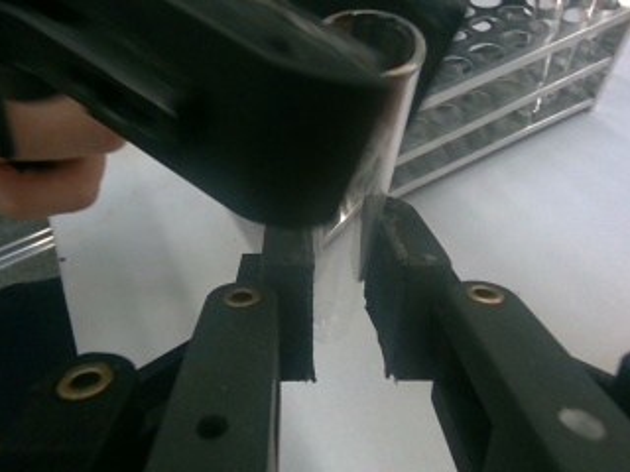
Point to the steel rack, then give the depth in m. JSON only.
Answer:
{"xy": [520, 89], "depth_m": 0.259}

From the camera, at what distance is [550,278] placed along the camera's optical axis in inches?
8.87

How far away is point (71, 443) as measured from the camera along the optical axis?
0.049m

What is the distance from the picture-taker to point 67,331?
0.908 ft

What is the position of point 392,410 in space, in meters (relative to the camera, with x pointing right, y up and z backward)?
(0.034, -0.077, -0.189)

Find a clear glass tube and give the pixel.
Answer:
[378,148]

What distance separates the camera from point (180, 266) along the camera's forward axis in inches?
9.86

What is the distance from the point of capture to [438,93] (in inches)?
8.52

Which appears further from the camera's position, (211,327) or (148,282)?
(148,282)

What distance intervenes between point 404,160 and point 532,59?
0.298 ft

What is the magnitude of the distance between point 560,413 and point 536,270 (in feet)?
0.659

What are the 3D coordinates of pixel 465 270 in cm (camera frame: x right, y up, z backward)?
(8.1, -1.9, -23.2)

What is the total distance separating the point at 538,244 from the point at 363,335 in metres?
0.113

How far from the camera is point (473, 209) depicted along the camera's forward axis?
0.260 meters

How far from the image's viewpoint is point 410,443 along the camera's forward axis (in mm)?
180

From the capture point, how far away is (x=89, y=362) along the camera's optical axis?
0.195 ft

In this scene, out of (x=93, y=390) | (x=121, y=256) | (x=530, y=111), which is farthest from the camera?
(x=530, y=111)

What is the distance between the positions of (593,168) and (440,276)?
0.255 m

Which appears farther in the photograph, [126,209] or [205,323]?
[126,209]
